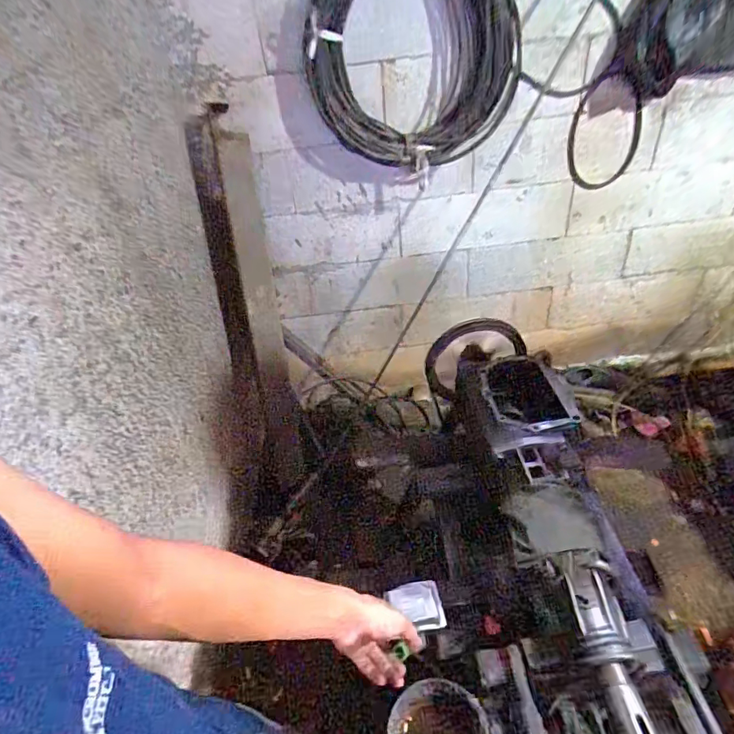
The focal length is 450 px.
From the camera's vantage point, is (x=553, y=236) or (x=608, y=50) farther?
(x=553, y=236)

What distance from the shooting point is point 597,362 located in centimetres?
189.8

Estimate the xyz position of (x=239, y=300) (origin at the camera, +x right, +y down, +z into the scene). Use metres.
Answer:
(-0.407, -0.211, 1.447)

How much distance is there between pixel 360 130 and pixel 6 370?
3.389ft

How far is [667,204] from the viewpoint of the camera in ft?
4.959

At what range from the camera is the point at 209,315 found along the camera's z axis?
4.509 feet

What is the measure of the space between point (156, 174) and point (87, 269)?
0.422 meters

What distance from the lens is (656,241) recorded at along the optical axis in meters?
1.591

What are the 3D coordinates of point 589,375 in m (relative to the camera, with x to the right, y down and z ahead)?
(0.927, 0.035, 1.886)

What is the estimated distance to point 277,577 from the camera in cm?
47.3

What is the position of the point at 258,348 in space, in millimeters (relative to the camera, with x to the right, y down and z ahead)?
(-358, -60, 1498)

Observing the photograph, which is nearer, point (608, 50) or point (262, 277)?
point (608, 50)

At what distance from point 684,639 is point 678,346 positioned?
1.140 metres

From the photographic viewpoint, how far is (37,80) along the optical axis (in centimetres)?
75.3

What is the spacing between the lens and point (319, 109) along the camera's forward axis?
4.424ft

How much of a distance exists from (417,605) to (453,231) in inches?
45.10

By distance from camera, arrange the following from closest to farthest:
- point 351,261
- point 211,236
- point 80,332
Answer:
point 80,332
point 211,236
point 351,261

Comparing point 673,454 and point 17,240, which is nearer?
point 17,240

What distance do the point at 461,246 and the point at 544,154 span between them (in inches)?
13.94

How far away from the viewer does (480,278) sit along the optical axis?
1.635 meters

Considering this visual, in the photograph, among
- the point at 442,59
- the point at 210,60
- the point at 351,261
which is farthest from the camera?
the point at 351,261

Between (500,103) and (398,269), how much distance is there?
0.598m

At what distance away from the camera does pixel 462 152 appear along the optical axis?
48.99 inches
